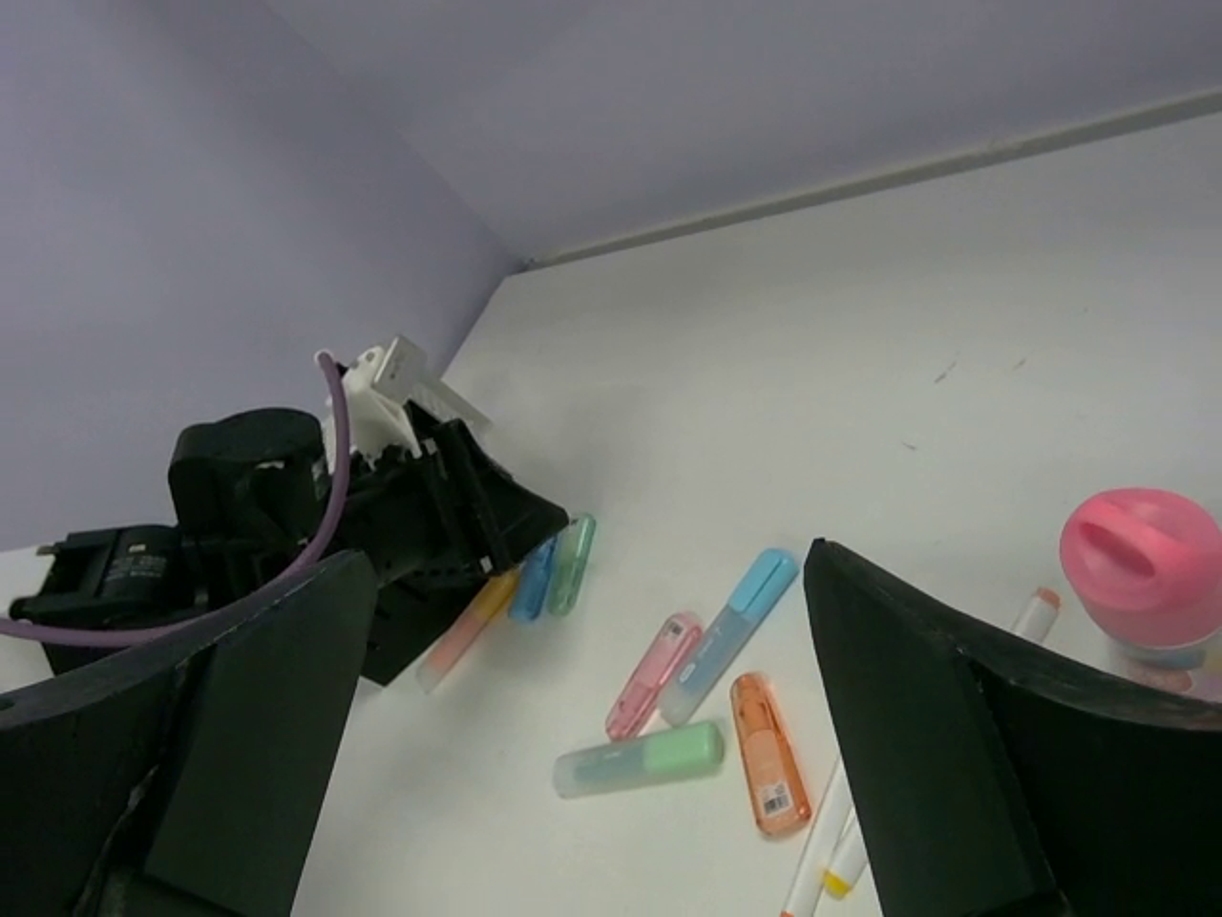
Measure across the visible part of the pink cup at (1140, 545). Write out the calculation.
Physical size ≈ 5.2 cm
Endpoints: (1140, 488), (1140, 652)
Size in pixels = 652 − 488 = 164 px
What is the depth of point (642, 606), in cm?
50.5
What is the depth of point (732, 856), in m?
0.37
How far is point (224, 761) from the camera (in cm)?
9.3
